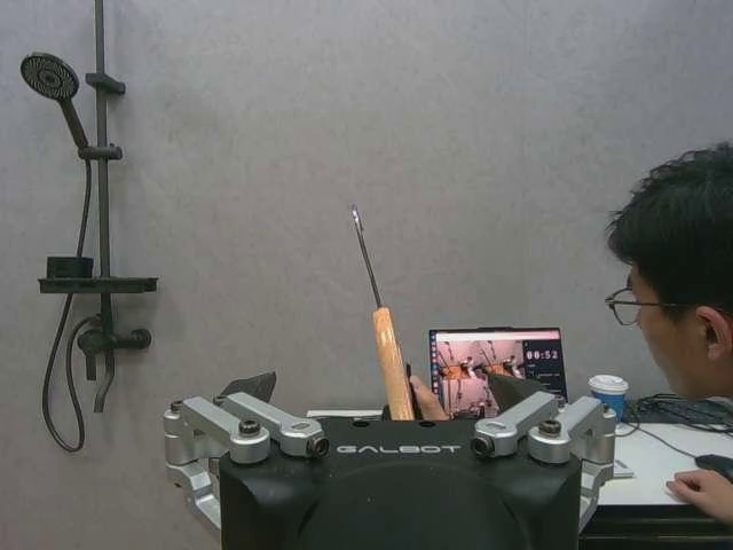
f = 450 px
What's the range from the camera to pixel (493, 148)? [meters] 1.30 metres
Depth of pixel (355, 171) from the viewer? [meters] 1.30 metres
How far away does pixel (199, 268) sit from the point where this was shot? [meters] 1.32 metres
